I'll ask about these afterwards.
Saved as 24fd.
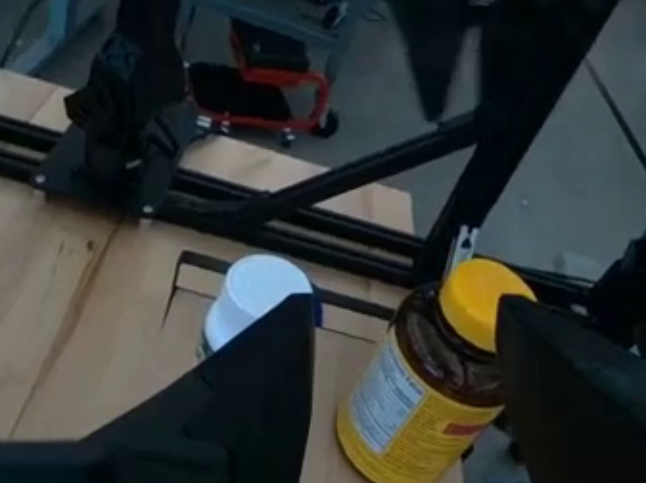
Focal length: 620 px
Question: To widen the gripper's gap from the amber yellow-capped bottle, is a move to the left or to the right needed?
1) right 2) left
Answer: 2

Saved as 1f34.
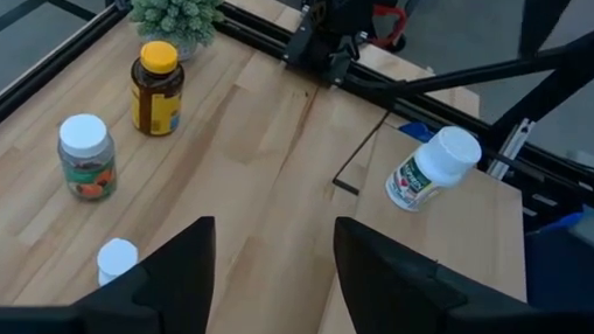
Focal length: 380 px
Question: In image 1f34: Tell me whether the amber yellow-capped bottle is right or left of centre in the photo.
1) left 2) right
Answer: 1

